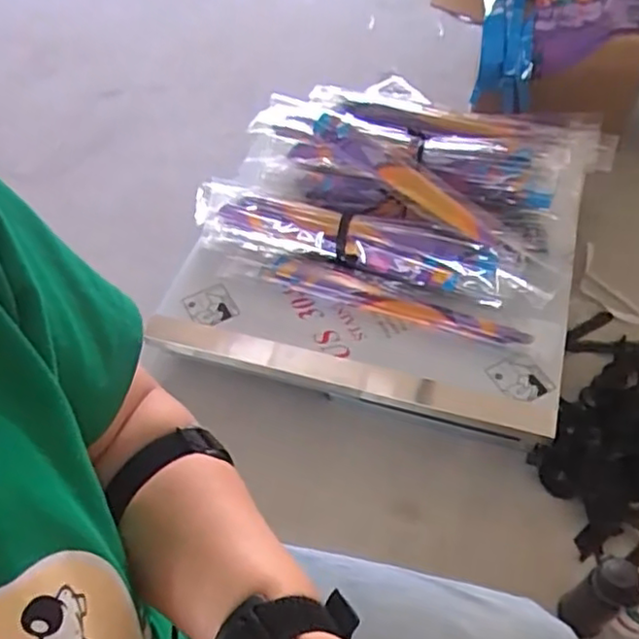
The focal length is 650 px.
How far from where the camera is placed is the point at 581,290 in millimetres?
1363

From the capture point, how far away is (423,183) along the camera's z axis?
128.7 centimetres

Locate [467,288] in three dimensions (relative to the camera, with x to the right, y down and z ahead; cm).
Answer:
(27.8, -5.7, 122.6)

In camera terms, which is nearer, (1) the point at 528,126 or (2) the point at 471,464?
(2) the point at 471,464

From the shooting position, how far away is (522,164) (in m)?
1.270

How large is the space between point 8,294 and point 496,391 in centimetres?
101.2

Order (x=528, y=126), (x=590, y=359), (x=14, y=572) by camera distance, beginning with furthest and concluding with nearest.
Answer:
(x=528, y=126), (x=590, y=359), (x=14, y=572)

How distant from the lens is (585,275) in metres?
1.374

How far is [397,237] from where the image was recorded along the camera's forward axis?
124.0 centimetres

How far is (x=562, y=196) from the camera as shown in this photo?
128.1 centimetres

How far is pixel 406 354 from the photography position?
121.2 centimetres

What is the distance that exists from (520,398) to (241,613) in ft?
3.099

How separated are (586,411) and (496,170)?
48.9 centimetres

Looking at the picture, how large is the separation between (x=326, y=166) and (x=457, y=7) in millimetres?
682

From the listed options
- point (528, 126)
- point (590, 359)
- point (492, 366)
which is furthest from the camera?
point (528, 126)

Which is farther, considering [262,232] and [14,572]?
[262,232]

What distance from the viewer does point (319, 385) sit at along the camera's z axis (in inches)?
47.58

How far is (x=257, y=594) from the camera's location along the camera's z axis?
300mm

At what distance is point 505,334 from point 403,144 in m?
0.437

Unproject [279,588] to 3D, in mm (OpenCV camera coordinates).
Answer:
(-19, 125, 304)

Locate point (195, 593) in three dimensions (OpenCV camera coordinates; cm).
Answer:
(-6.1, 13.6, 32.3)

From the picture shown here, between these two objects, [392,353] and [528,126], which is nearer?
[392,353]

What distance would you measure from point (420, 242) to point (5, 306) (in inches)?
40.78
